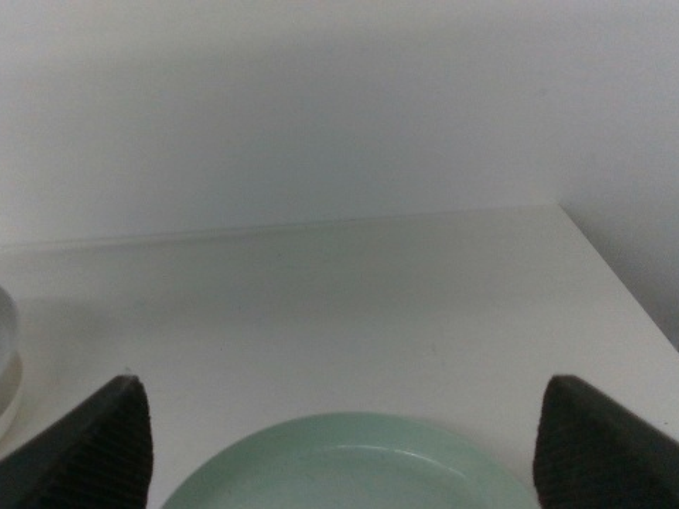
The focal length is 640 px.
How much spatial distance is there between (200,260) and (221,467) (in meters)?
0.292

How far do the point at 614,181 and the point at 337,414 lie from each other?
0.423m

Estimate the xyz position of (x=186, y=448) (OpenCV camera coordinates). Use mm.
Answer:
(-90, 114, 369)

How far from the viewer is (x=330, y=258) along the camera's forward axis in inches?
22.99

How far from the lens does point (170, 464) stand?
35.7 cm

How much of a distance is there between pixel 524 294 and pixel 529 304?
0.015 meters

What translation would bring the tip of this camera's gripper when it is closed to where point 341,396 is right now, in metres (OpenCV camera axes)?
(0.001, 0.057, 0.286)

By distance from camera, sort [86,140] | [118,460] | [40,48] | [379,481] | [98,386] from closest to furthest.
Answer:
[118,460]
[379,481]
[98,386]
[40,48]
[86,140]

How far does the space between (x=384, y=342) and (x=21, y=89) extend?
0.412 metres

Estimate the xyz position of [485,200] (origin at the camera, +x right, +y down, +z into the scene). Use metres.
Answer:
(0.146, -0.054, 0.650)

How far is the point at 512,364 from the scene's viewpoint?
0.428 meters

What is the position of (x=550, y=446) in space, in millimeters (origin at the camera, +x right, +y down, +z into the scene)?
(37, 33, 114)

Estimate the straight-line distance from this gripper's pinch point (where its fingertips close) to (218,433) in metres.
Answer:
0.280

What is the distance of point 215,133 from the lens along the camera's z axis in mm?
608

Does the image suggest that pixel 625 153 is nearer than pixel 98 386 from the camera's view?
No

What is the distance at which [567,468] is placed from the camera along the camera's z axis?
4.25 inches

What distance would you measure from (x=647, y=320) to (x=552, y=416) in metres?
0.398

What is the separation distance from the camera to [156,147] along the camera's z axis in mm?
611

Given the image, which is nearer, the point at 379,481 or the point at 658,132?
the point at 379,481

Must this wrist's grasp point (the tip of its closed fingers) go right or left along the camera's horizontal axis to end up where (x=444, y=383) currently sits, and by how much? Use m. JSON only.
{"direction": "right", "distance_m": 0.067}

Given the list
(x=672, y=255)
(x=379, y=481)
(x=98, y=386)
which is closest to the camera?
(x=379, y=481)

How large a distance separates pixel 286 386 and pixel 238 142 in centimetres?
28.3

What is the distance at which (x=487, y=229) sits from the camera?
0.621m

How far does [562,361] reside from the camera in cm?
42.9

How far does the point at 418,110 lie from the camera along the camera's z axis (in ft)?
1.988

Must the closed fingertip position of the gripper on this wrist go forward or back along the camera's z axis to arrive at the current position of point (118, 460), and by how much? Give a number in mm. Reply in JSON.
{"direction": "back", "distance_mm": 20}

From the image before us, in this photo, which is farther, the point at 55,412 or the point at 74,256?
the point at 74,256
